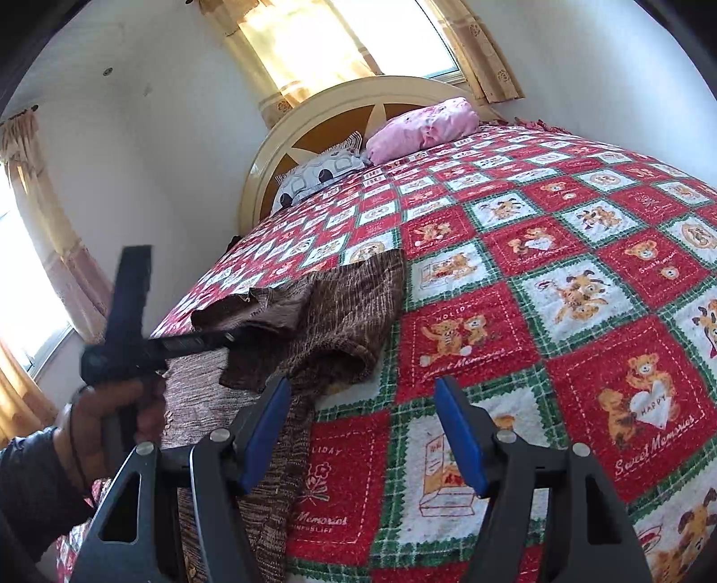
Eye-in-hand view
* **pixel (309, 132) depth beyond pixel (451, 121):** 46.2 centimeters
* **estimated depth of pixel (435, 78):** 112.2 centimeters
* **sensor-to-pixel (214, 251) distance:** 200.3 centimeters
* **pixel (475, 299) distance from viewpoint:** 19.6 centimeters
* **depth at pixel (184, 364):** 36.3 centimeters
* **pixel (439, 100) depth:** 115.9 centimeters
